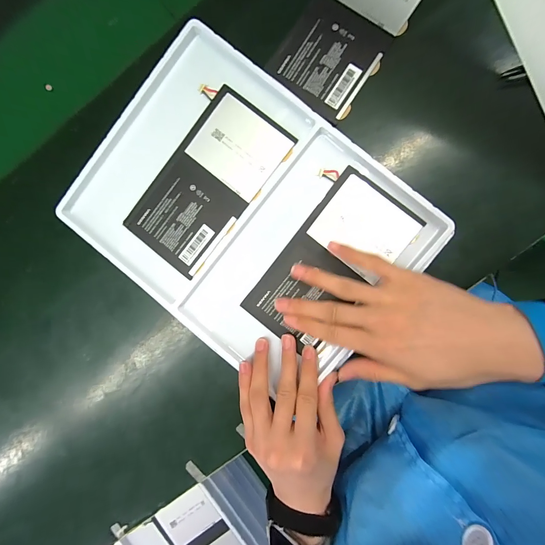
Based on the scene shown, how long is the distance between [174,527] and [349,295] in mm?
456

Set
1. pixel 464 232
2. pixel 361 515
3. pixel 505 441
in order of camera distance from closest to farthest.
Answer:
pixel 505 441 → pixel 361 515 → pixel 464 232

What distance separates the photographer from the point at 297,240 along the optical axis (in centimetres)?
27.7

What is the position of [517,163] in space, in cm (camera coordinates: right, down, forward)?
(21.1, -9.4, 24.5)

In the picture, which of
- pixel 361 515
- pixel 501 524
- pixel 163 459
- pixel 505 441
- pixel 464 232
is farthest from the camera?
pixel 163 459

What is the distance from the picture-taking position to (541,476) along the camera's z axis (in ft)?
0.568

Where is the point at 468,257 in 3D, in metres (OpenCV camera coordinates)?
(0.189, -0.015, 0.274)

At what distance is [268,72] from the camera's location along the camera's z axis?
278 millimetres

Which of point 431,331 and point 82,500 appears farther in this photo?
point 82,500

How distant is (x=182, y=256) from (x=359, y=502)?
273 mm

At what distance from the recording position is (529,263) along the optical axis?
435 mm

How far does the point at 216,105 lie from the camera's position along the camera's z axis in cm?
28.1

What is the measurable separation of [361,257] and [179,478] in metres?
0.295

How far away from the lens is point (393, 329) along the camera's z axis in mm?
231

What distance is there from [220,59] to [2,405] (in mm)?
446

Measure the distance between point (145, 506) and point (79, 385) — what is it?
0.146m

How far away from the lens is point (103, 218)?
29.1 cm

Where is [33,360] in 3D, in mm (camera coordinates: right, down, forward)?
(-264, 97, 315)

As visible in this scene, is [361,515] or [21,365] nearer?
[361,515]

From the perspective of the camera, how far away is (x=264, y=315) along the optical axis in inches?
11.19

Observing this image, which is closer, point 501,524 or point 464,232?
point 501,524

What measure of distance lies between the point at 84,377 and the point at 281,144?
0.318 metres

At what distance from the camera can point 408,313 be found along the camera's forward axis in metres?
0.229
